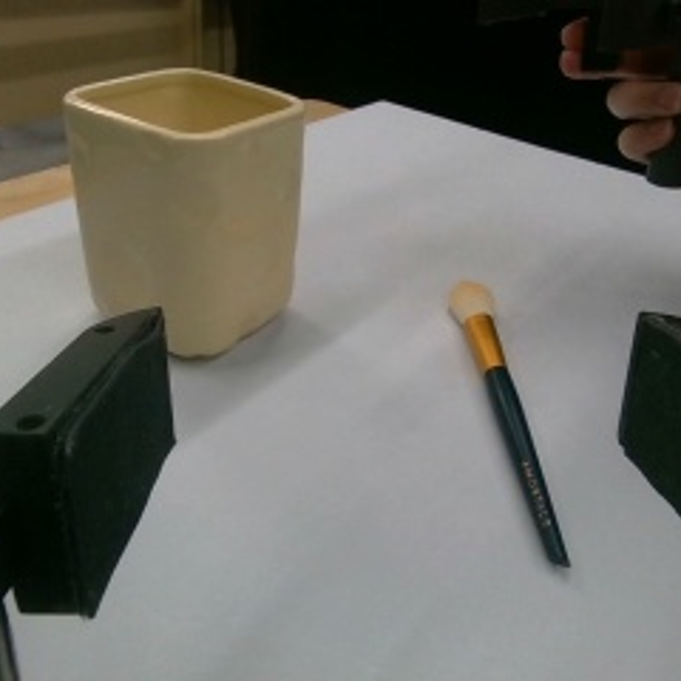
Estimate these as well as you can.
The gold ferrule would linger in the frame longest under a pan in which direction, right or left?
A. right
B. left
A
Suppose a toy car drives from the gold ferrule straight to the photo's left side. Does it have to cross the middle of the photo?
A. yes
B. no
A
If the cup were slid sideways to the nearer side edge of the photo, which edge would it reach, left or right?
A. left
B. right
A
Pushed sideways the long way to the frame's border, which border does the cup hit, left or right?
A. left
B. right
B
